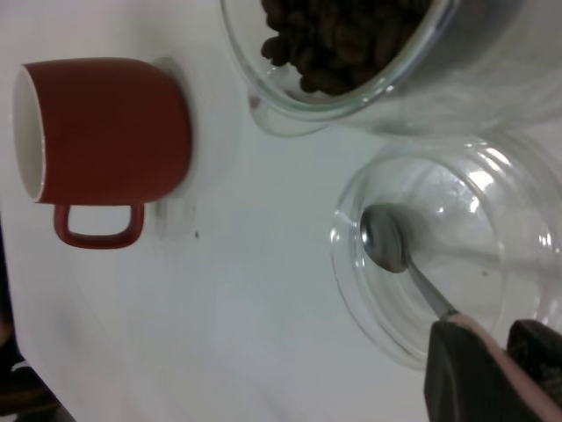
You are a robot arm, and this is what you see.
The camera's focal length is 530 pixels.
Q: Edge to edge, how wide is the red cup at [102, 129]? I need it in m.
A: 0.109 meters
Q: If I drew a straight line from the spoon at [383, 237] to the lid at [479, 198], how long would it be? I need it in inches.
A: 1.5 inches
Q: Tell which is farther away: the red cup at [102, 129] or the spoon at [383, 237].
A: The red cup
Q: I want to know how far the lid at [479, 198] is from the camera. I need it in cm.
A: 18.5 centimeters
